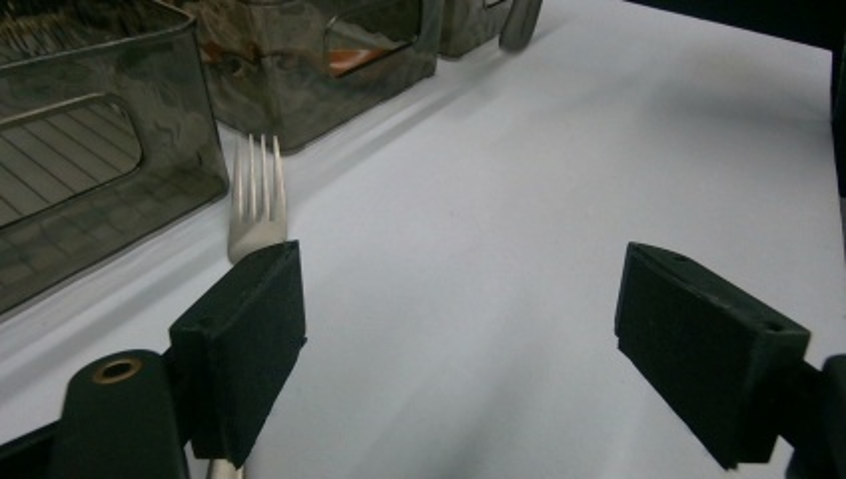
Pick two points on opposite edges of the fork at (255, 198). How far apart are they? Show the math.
Physical size: about 2.5 cm
Opposite edges: (232, 198), (286, 198)
Size in pixels = 286 - 232 = 54 px
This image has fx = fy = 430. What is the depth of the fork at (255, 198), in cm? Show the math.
Distance = focal length * physical size / size in pixels = 430 * 2.5 / 54 = 19.9 cm
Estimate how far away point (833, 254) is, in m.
0.219
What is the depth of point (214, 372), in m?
0.065
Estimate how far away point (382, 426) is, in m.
0.138
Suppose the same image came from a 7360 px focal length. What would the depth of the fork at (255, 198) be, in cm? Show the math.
Distance = focal length * physical size / size in pixels = 7360 * 2.5 / 54 = 340.7 cm
